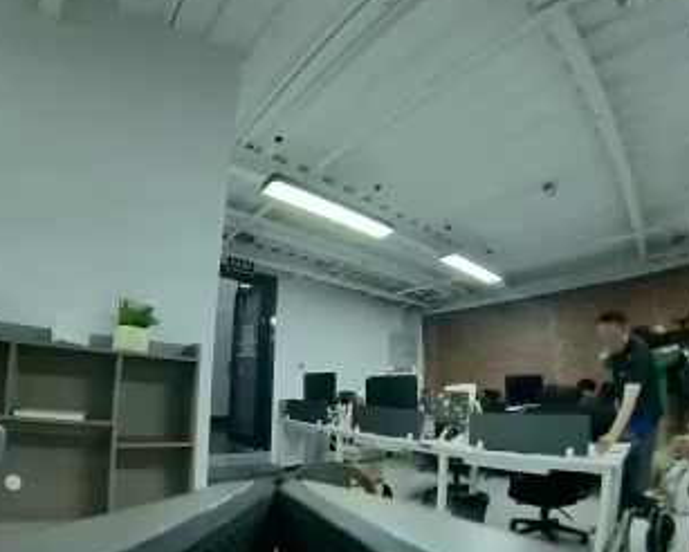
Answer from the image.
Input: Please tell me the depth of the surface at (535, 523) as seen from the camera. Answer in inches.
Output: 79.6
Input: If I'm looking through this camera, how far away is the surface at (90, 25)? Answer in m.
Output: 1.074
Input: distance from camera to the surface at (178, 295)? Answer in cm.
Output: 109.1
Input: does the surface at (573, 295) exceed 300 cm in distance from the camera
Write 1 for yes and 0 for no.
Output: 1
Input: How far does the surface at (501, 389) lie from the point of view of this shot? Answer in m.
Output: 4.667
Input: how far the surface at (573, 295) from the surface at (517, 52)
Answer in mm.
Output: 3745
